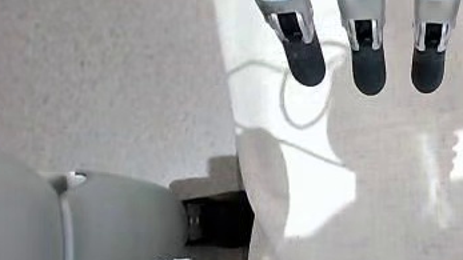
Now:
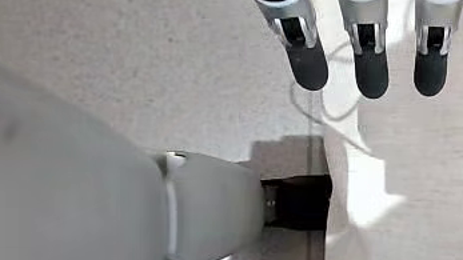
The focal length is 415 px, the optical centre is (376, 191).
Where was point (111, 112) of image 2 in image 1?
[21, 142]
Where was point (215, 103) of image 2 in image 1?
[134, 124]
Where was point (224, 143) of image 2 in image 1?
[146, 164]
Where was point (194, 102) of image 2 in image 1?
[111, 125]
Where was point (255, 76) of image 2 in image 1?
[175, 95]
